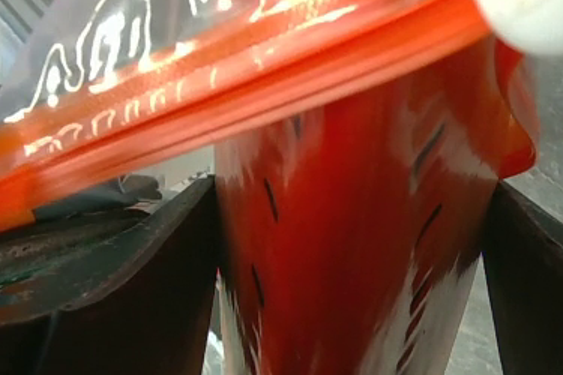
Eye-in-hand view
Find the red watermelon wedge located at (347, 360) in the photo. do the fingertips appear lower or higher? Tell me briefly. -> The fingertips are higher in the photo.
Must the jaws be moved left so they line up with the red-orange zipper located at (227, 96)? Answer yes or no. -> yes
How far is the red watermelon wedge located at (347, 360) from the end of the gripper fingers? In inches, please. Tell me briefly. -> Right now, the red watermelon wedge located at (347, 360) is 2.1 in from the gripper tips.
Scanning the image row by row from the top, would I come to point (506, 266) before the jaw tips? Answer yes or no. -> No.
